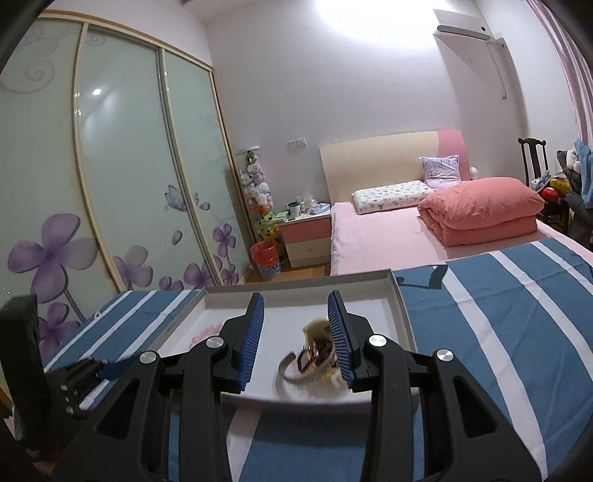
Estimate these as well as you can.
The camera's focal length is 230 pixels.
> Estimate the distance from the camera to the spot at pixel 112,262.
0.79 metres
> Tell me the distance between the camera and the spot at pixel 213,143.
1.88 metres
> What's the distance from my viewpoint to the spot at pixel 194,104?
1.60 metres
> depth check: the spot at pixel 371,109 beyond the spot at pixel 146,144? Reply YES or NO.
YES
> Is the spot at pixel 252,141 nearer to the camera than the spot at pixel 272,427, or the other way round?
The spot at pixel 272,427
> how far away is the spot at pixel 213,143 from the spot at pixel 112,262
1.48 metres
